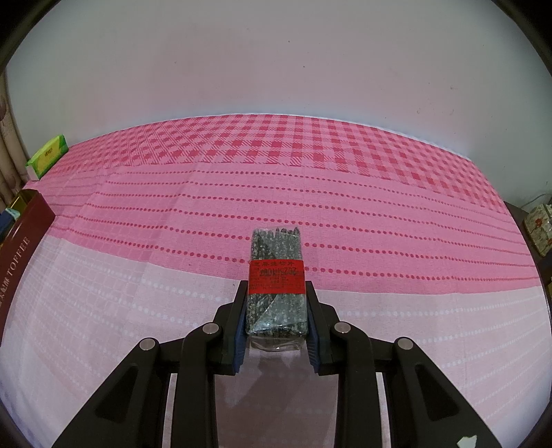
length estimate for the red label at (x=269, y=276) (inches):
1
